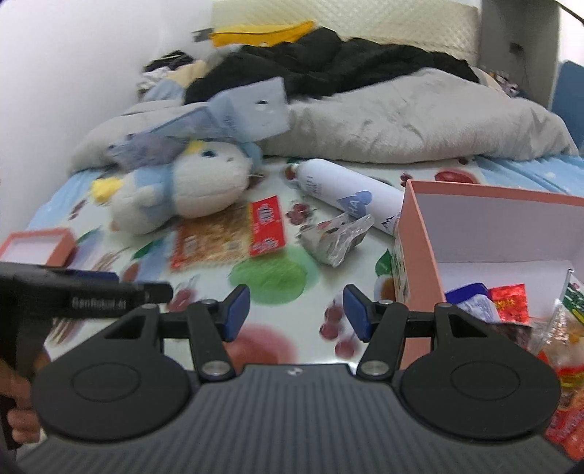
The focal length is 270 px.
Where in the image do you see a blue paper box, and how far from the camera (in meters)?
(252, 109), 0.362 meters

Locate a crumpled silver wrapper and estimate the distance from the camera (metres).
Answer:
(336, 237), 0.292 metres

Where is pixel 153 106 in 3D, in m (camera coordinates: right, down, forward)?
(-0.500, -0.421, 0.787)

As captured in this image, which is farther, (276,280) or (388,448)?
(276,280)

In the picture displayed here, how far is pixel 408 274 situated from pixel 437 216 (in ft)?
0.27

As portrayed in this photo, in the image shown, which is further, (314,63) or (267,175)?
(314,63)

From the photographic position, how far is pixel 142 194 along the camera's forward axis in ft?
1.06

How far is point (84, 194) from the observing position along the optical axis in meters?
0.51

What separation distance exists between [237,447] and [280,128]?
445 mm

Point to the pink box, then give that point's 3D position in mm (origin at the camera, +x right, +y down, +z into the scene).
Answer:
[420,255], at (96, 23, 194)

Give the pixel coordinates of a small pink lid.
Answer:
(40, 248)

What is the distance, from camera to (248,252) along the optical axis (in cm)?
34.0

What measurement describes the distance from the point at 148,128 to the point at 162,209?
0.392ft

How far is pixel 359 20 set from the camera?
130.0 centimetres

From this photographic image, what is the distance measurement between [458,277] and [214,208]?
13.26 inches

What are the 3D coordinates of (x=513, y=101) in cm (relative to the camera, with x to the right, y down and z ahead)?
(55.9, -32.3, 47.6)

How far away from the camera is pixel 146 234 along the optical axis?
385mm

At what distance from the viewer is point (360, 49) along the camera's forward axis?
26.68 inches

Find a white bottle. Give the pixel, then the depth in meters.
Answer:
[350, 197], 0.352 meters

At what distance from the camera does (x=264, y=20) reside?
135.2 cm

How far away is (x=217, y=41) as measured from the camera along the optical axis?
4.541 feet

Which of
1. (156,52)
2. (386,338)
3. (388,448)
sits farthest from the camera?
(156,52)
